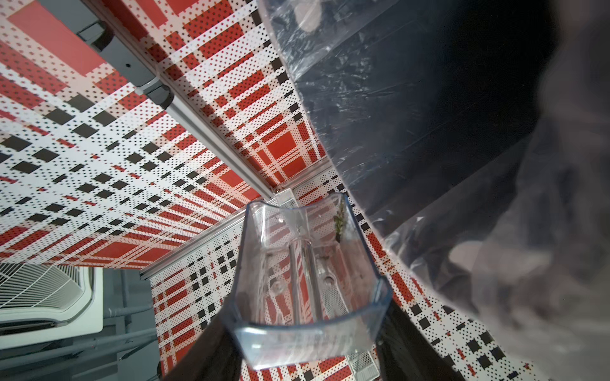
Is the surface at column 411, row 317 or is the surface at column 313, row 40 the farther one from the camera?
surface at column 411, row 317
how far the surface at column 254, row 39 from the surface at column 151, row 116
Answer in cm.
20.8
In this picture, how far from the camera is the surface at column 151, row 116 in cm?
35.4
